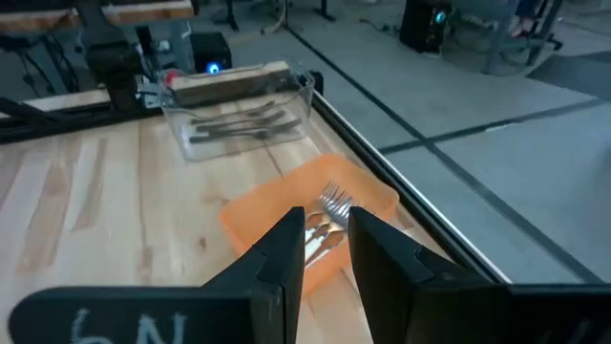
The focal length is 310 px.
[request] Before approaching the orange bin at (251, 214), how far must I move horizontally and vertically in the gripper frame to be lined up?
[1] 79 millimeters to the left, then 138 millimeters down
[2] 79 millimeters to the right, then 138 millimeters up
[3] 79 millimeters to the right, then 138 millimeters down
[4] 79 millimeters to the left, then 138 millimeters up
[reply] 1
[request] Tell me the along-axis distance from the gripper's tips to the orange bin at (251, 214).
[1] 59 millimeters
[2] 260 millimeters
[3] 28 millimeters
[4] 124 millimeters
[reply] 2
